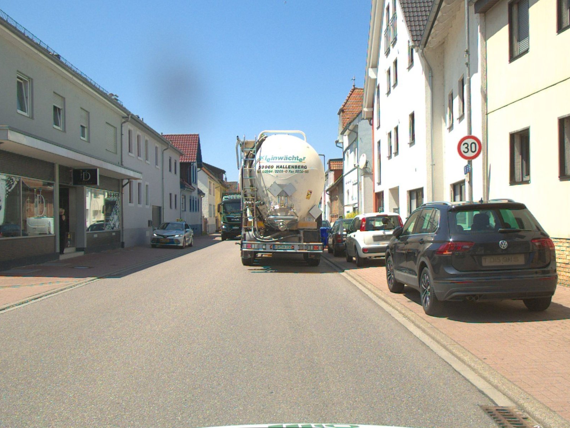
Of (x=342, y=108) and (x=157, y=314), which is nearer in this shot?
(x=157, y=314)

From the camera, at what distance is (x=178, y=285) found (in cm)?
1314

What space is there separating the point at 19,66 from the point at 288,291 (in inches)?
470

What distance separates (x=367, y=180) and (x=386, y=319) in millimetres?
29225

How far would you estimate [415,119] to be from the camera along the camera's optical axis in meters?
22.1

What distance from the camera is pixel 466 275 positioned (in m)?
7.87

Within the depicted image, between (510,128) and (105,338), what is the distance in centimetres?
1012

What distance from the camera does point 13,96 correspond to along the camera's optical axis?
688 inches

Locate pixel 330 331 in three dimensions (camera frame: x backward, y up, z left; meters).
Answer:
(-7.75, -1.50, -0.62)

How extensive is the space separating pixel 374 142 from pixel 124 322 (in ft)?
83.8

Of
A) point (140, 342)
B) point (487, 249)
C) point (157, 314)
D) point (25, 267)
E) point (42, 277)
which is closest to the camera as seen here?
point (140, 342)

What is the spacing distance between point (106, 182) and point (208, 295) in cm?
1802

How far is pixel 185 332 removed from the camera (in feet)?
24.3

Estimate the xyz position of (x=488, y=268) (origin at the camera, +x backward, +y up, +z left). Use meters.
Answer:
(-7.90, -0.70, -2.78)

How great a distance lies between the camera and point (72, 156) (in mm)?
19660

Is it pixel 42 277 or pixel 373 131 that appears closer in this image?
pixel 42 277

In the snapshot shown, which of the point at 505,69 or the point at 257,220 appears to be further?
the point at 257,220

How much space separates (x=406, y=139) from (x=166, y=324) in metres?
17.7

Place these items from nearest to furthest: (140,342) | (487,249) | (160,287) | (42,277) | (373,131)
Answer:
(140,342), (487,249), (160,287), (42,277), (373,131)

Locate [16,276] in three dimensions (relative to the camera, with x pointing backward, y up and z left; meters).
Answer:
(-15.48, -1.59, 7.24)

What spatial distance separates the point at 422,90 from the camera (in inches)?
819

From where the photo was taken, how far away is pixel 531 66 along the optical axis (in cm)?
1223

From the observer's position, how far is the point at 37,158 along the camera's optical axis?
19183 millimetres
